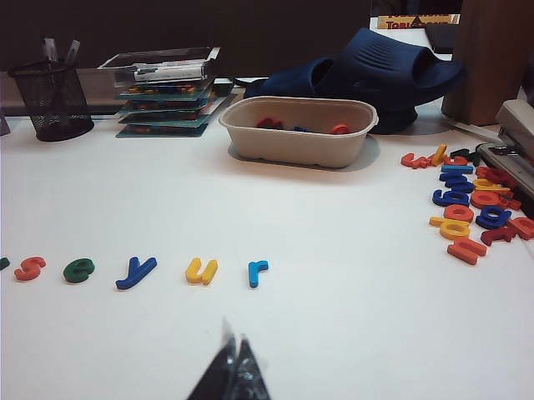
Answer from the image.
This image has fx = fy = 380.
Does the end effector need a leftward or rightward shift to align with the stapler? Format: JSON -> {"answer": "right"}
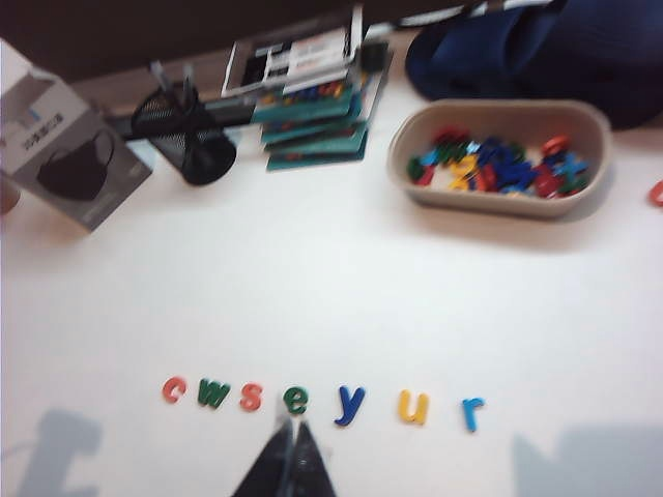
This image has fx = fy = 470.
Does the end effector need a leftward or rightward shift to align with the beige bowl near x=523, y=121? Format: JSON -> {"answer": "right"}
